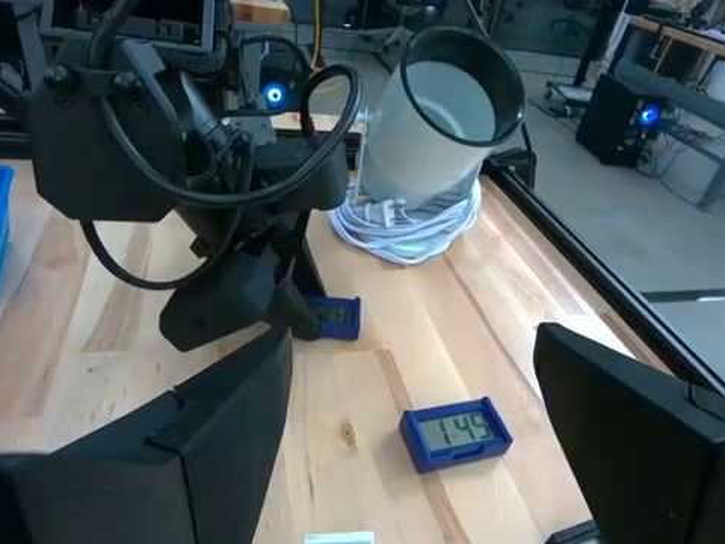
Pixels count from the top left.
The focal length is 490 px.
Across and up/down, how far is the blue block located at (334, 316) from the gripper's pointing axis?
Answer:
The gripper should go 45 mm left and 107 mm down.
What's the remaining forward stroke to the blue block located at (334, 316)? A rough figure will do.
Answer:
237 mm.
